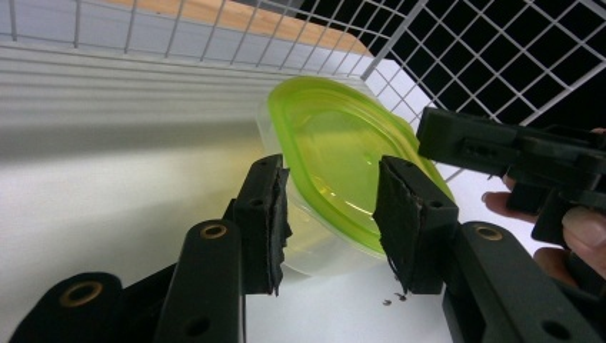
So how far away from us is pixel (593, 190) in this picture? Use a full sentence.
Relative to the camera, pixel (593, 190) sits at a depth of 12.4 centimeters.

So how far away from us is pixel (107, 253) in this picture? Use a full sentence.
Relative to the camera, pixel (107, 253) sits at a depth of 12.2 centimeters.

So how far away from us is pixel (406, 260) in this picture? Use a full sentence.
Relative to the camera, pixel (406, 260) sits at a depth of 8.0 centimeters.

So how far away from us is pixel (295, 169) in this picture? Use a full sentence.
Relative to the camera, pixel (295, 169) sits at a depth of 11.4 centimeters.

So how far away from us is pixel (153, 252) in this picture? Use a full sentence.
Relative to the camera, pixel (153, 252) sits at a depth of 13.2 centimeters.

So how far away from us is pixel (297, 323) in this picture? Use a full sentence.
Relative to the camera, pixel (297, 323) sits at a depth of 16.1 centimeters.

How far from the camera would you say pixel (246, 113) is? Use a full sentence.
Relative to the camera, pixel (246, 113) sits at a depth of 21.9 centimeters.

